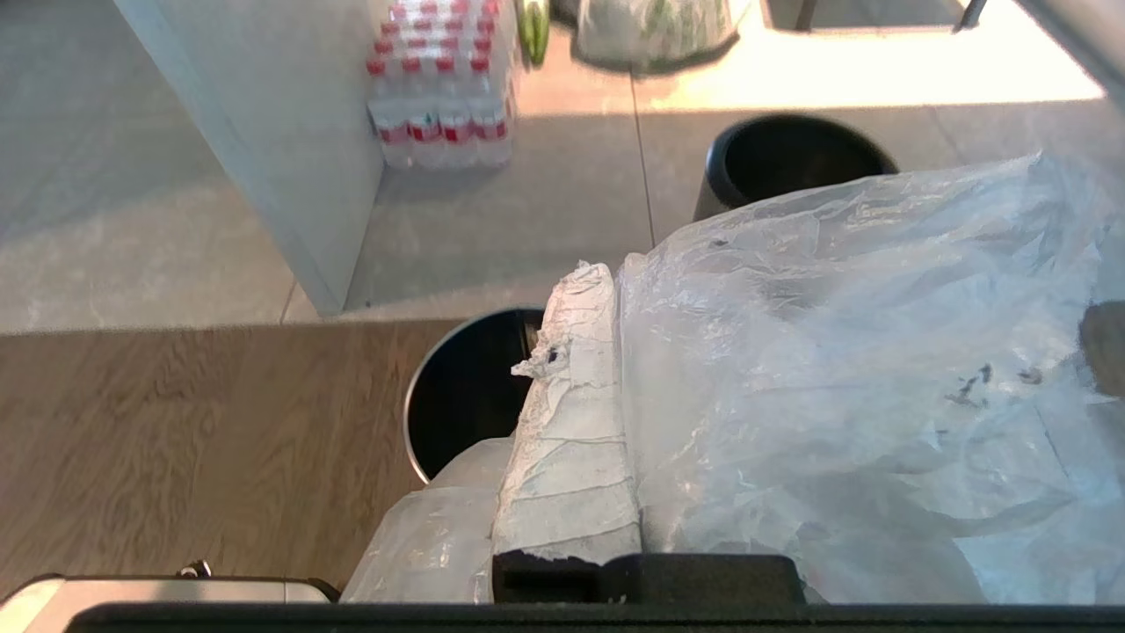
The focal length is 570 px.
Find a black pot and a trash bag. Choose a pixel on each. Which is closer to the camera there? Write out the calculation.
Black pot: pixel (779, 155), depth ≈ 70.4 cm
Trash bag: pixel (638, 33), depth ≈ 124.4 cm
Depths: 70.4 < 124.4
Answer: black pot
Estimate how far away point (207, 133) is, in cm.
64.2
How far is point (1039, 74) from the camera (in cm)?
126.8
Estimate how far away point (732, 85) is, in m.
1.267
